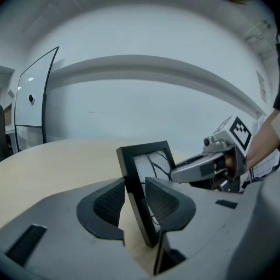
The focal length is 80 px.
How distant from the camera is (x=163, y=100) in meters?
0.705

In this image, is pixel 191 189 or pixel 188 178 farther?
pixel 188 178

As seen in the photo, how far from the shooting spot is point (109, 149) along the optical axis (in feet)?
1.531

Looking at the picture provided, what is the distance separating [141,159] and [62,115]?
3.765ft

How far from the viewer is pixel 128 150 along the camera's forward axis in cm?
10.9

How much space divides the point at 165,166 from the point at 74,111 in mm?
1018

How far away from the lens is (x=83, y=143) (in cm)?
47.0

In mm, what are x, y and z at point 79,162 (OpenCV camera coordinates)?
(-240, 90, 277)

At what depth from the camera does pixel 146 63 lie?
0.583 meters

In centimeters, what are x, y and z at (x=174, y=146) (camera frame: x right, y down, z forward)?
(34.4, 6.8, 79.2)

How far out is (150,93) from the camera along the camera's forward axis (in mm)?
692

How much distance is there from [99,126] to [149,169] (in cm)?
77.9

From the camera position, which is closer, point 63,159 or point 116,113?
point 63,159

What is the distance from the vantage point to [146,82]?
2.197 feet

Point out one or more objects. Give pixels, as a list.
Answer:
- whiteboard [34, 109]

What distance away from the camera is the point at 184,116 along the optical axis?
28.80 inches

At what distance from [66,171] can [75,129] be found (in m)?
0.769

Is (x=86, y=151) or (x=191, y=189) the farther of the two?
(x=86, y=151)
